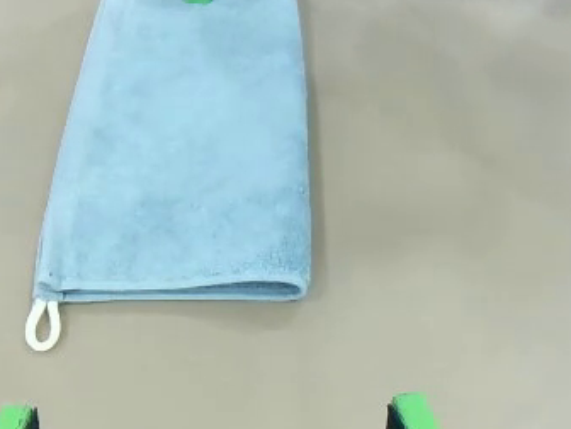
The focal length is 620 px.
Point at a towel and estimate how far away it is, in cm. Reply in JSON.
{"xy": [184, 140], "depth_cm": 43.3}
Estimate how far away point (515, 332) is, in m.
0.352
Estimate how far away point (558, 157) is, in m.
0.426
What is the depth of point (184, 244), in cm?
38.8
